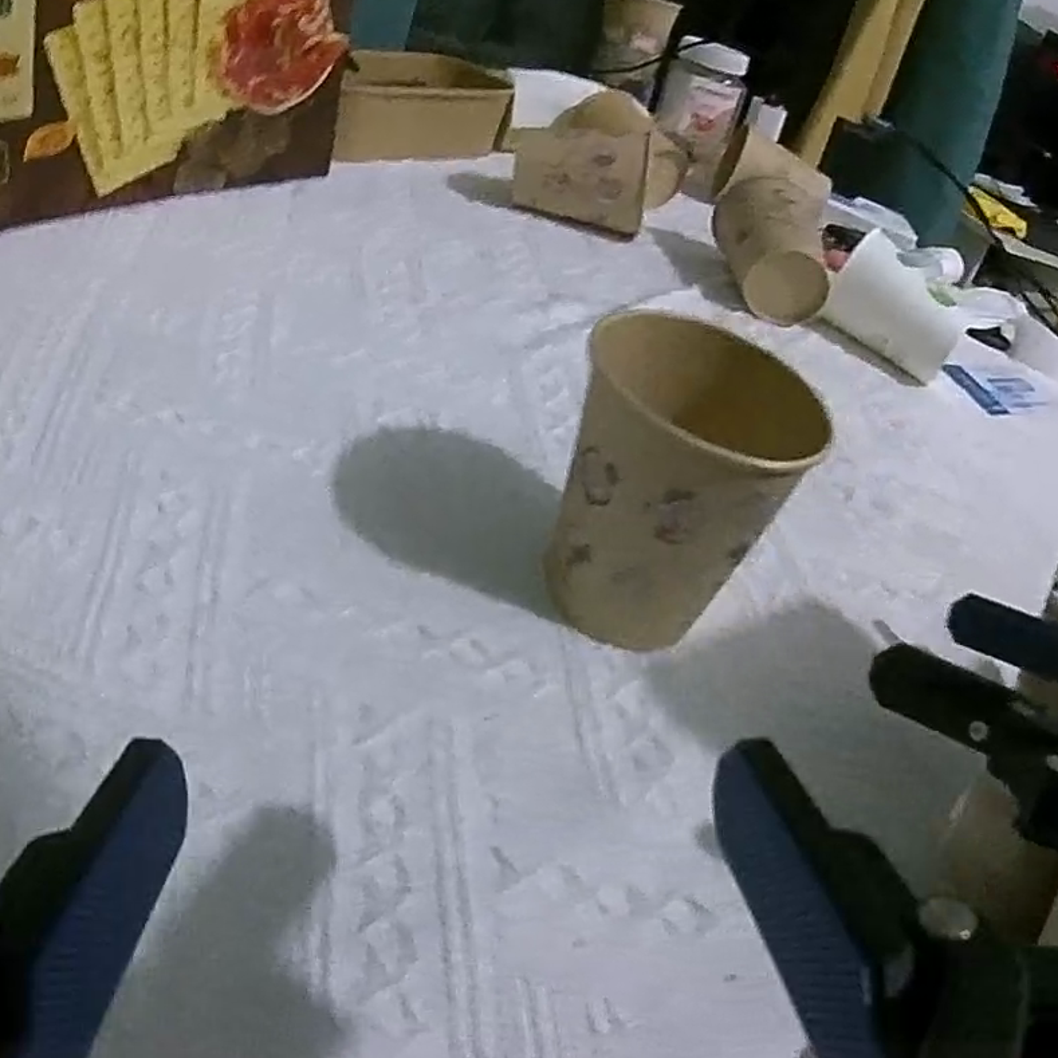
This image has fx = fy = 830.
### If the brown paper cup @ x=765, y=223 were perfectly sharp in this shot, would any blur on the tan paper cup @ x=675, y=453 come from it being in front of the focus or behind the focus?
In front of the focus

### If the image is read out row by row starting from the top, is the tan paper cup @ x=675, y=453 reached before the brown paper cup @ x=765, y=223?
No

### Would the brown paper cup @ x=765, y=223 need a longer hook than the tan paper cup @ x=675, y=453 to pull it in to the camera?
Yes

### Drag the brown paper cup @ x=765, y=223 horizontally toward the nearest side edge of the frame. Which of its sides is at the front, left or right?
Right

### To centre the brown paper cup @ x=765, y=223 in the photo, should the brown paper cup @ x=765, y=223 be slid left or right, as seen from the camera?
Left

